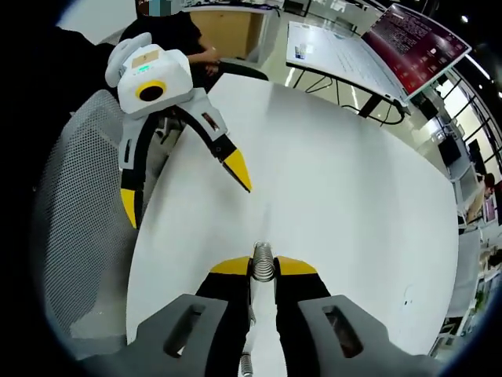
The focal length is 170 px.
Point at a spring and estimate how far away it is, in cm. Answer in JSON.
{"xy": [263, 270], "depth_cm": 10.1}
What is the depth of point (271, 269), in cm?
10.1
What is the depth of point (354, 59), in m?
0.229
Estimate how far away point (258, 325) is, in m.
0.176
